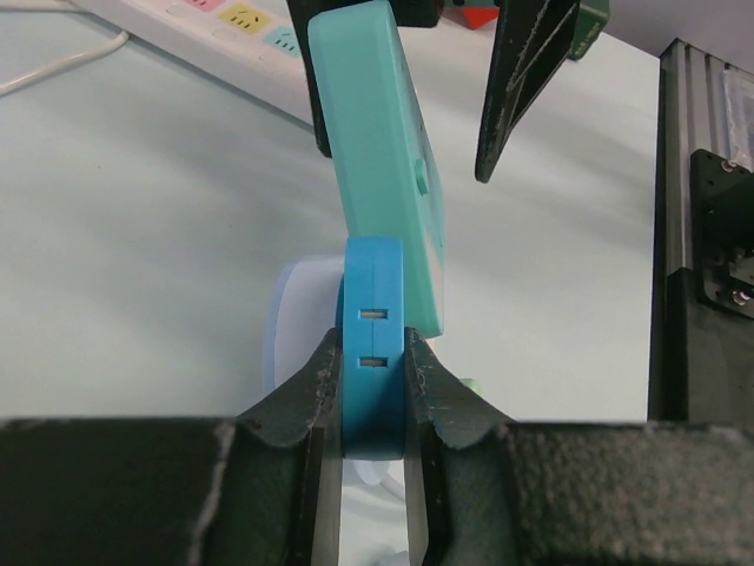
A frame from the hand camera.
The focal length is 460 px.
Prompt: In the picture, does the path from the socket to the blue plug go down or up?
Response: down

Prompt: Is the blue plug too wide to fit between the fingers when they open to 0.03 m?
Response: no

